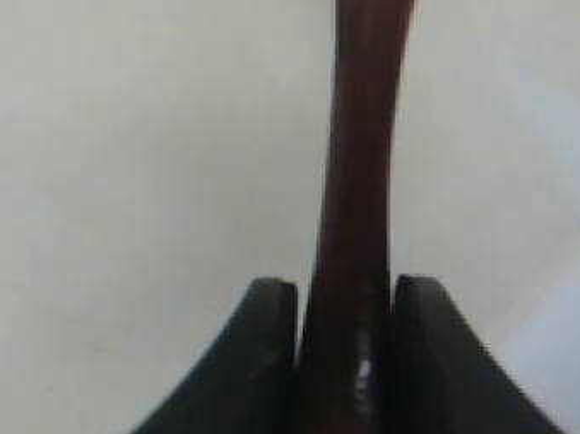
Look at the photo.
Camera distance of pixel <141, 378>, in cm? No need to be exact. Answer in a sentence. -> The z-distance from the camera to pixel <141, 378> is 35 cm.
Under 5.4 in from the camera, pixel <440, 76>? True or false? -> false
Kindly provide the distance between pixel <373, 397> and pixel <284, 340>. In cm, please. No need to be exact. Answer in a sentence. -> The 3D distance between pixel <373, 397> and pixel <284, 340> comes to 2 cm.
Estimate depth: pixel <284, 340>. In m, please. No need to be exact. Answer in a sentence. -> The distance from the camera to pixel <284, 340> is 0.10 m.
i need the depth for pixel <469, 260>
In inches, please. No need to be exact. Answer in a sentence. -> Measured from the camera, pixel <469, 260> is 18 in away.
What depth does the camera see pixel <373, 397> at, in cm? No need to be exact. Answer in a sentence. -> From the viewpoint of this photo, pixel <373, 397> is 11 cm away.
